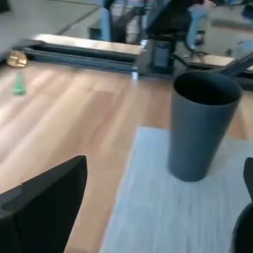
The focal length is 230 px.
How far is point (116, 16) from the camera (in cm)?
165.3
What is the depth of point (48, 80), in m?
0.502
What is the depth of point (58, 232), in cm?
8.0
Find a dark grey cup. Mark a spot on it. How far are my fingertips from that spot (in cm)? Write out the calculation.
Where the fingertips would meet: pixel (171, 169), depth ≈ 11.0 cm
Dark grey cup: pixel (200, 128), depth ≈ 24.4 cm
Ahead = object depth − fingertip depth = 24.4 − 11.0 = 13.4 cm
Right of the fingertips ≈ 4.4 cm
Down from the fingertips ≈ -2.1 cm
Total distance = √(ahead² + right² + down²) = √(13.4² + 4.4² + (-2.1)²) = 14.3 cm
